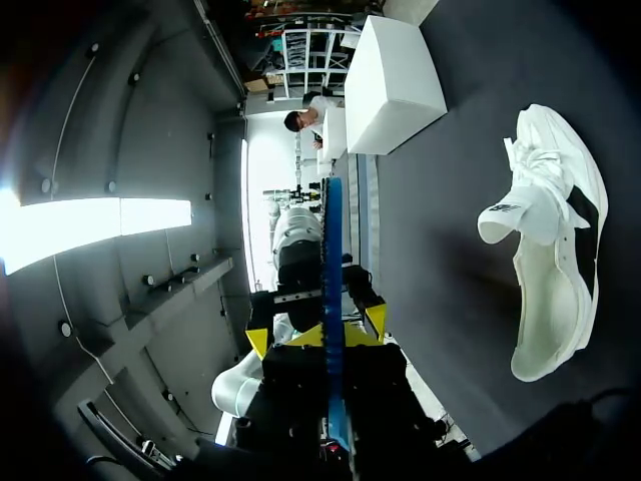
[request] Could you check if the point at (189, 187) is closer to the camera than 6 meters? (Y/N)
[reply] Y.
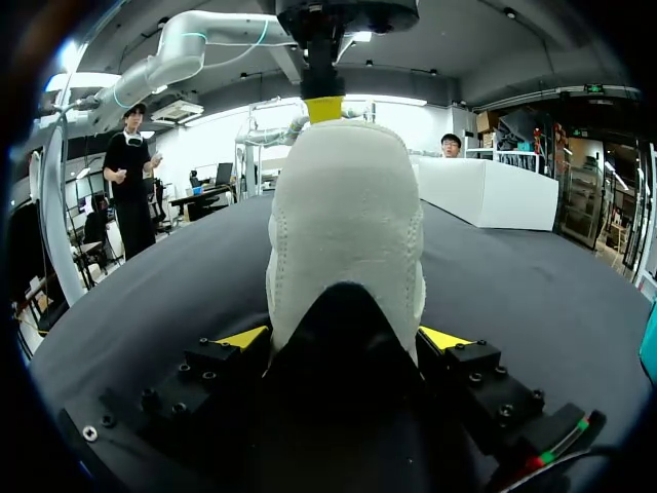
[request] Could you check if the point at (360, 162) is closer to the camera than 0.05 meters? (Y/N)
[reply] N.
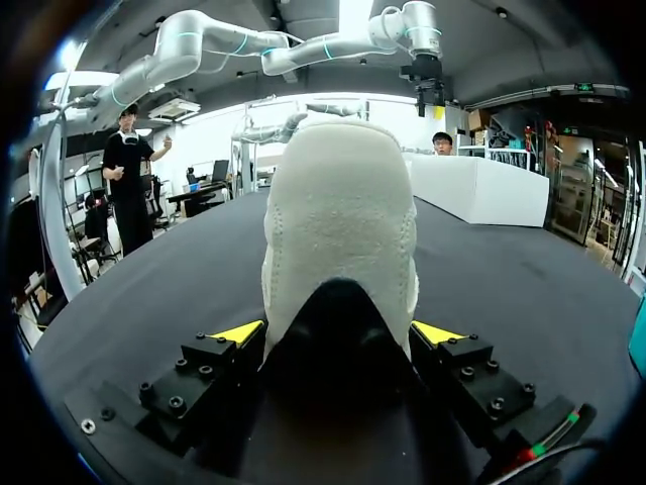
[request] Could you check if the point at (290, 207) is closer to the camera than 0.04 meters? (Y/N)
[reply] N.
